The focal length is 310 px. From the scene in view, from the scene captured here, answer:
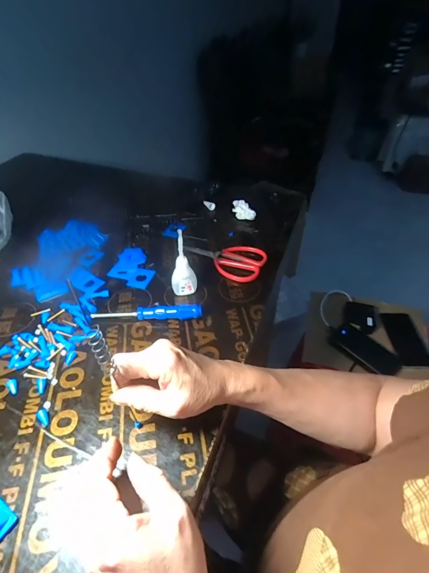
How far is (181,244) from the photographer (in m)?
0.41

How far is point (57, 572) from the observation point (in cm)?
24.7

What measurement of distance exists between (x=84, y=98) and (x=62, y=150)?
0.606 feet

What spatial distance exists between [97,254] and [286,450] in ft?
1.49

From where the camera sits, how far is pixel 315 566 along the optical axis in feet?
0.80

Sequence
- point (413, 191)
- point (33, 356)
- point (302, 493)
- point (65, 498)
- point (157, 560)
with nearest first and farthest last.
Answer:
1. point (157, 560)
2. point (65, 498)
3. point (33, 356)
4. point (302, 493)
5. point (413, 191)

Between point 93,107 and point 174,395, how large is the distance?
0.83 metres

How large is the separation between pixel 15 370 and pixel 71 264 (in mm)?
199

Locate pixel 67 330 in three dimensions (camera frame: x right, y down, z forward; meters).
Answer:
(-0.196, 0.059, 0.418)

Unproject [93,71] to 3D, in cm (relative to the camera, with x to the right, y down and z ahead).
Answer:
(-27.8, -49.6, 72.0)

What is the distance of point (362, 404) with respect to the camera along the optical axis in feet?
1.12

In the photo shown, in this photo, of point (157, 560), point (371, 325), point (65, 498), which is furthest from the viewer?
point (371, 325)

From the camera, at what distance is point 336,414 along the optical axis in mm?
341

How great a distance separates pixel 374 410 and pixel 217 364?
18.4cm

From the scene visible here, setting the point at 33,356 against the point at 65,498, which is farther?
the point at 33,356

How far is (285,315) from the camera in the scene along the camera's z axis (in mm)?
1364

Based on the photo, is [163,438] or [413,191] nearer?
[163,438]

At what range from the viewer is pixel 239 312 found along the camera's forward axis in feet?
1.44

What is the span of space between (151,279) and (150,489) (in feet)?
1.02

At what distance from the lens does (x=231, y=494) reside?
0.49 meters

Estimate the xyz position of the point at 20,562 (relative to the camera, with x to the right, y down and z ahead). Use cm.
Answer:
(-15.6, 22.2, 25.2)

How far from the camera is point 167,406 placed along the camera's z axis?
0.933 feet
